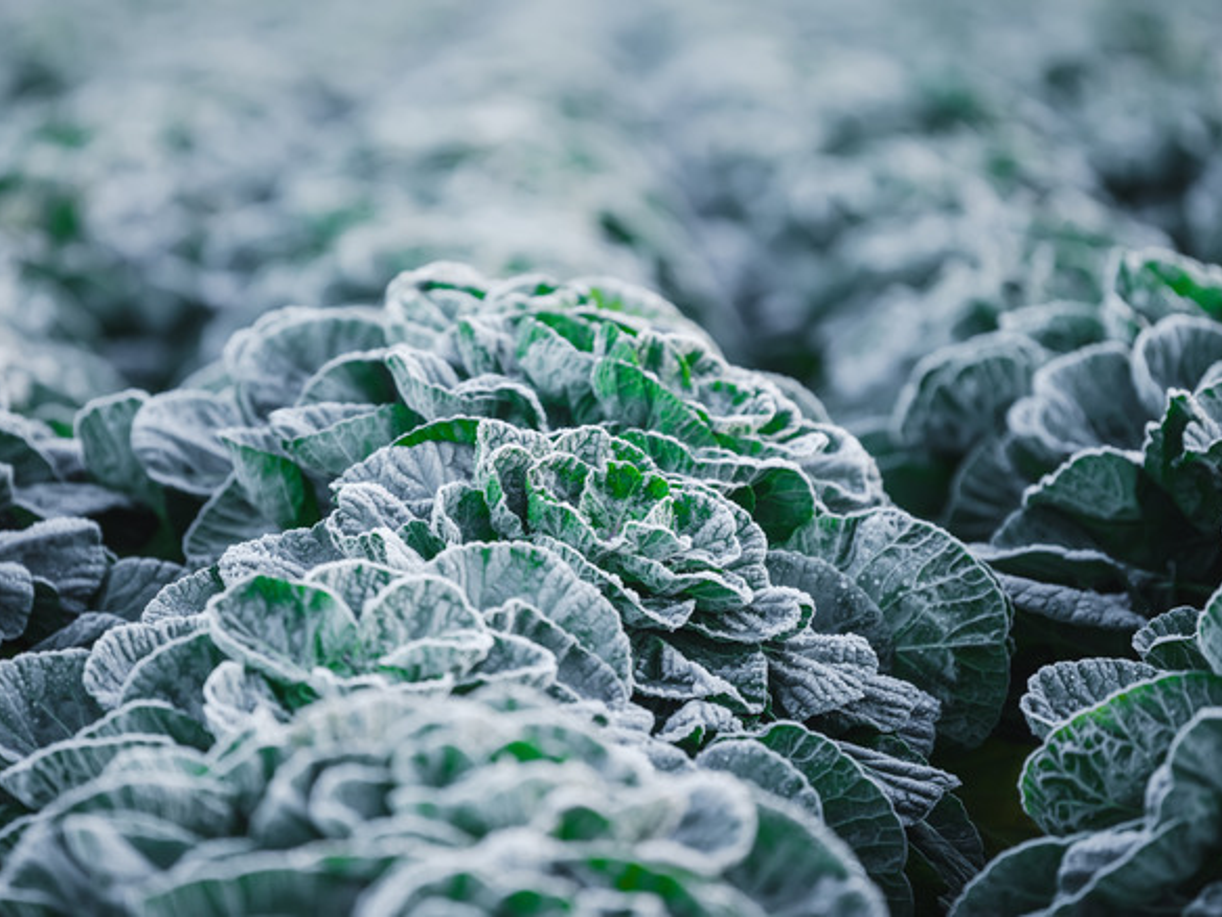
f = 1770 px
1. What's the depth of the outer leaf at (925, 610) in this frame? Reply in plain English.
0.941 meters from the camera.
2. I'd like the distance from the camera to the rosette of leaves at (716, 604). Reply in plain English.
The camera is 0.859 meters from the rosette of leaves at (716, 604).
